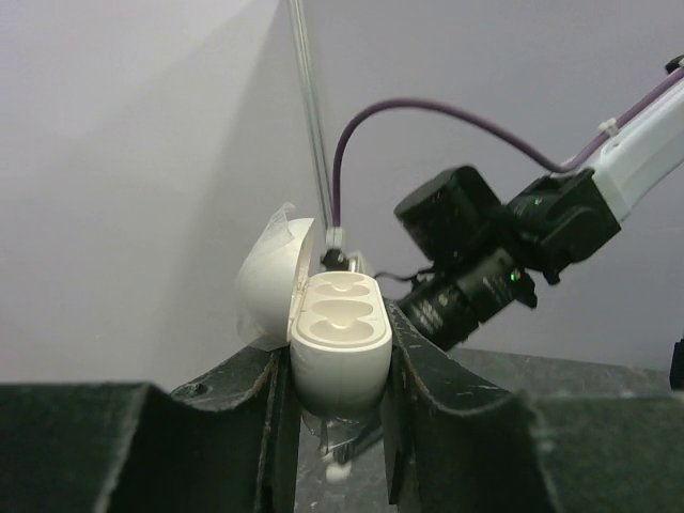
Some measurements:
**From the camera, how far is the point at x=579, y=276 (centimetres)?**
Approximately 76.4 centimetres.

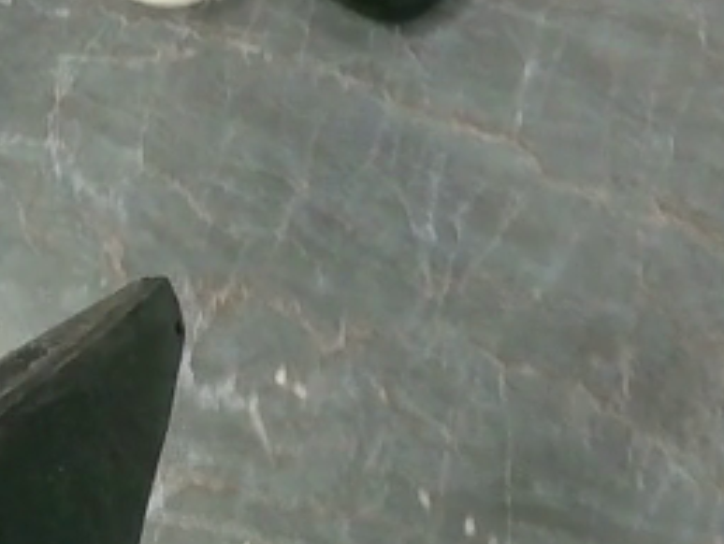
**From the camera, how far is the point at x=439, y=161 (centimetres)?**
Approximately 29.8 centimetres.

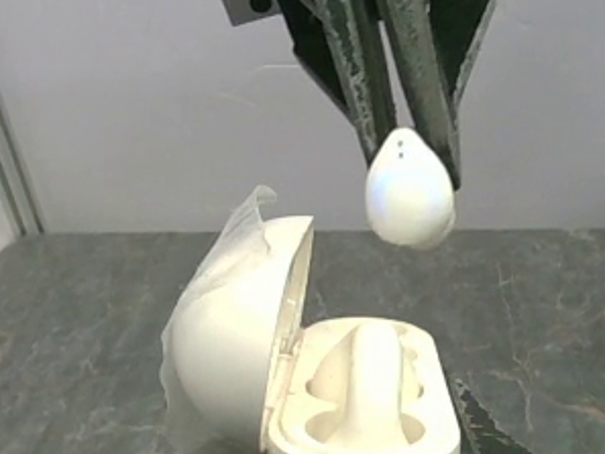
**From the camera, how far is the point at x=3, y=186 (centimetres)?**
Approximately 99.7 centimetres.

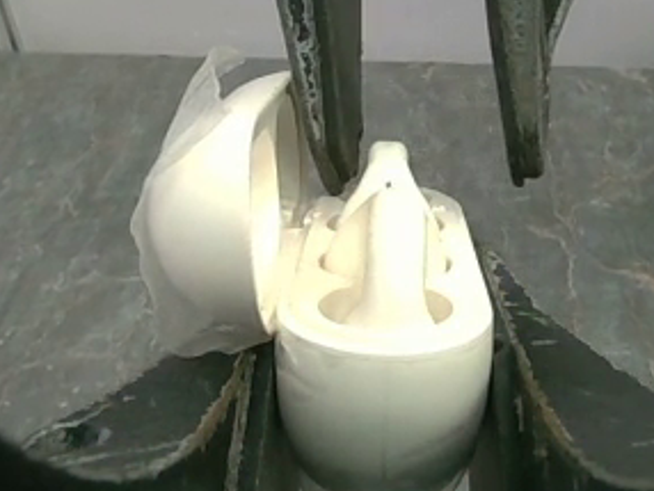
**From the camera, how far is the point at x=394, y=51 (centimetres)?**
Approximately 82.9 centimetres.

